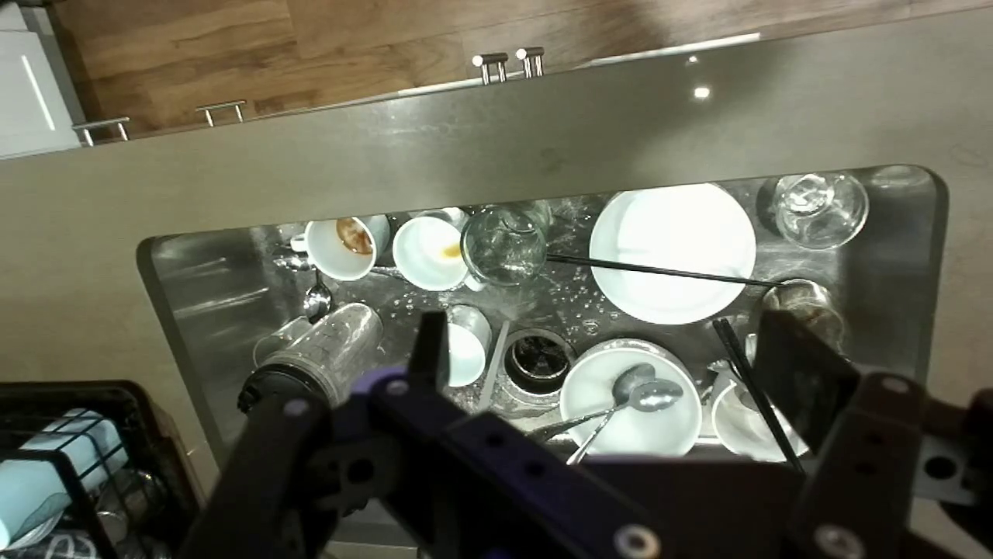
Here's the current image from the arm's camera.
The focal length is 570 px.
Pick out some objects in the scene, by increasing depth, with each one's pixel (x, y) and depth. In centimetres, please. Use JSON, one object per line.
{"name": "clear drinking glass", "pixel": [818, 211], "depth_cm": 54.8}
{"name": "light blue cup", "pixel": [32, 493], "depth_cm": 56.3}
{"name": "white plate", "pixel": [700, 227], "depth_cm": 57.3}
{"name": "clear drinking glass", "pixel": [503, 245], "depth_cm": 62.9}
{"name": "black dish rack", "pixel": [67, 411], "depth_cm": 66.1}
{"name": "white mug", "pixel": [427, 250], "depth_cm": 66.7}
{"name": "metal spoon", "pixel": [652, 396], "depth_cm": 67.0}
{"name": "metal spoon", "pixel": [633, 376], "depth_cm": 67.1}
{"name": "white bowl", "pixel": [672, 431], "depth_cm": 68.0}
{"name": "stainless steel sink", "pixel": [216, 293], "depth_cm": 68.7}
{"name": "white mug", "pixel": [325, 248], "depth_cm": 68.9}
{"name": "metal spoon", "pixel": [317, 301], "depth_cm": 75.4}

